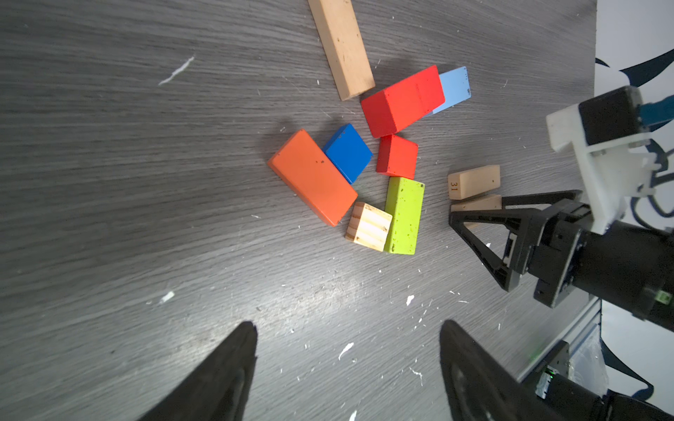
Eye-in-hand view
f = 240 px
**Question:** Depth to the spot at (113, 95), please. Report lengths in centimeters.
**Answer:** 11

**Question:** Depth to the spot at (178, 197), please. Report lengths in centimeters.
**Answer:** 13

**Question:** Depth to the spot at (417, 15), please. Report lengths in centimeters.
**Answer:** 21

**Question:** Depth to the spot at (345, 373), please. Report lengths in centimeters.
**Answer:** 19

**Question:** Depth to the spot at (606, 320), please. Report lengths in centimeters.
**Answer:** 53

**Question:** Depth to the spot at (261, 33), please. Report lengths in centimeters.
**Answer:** 15

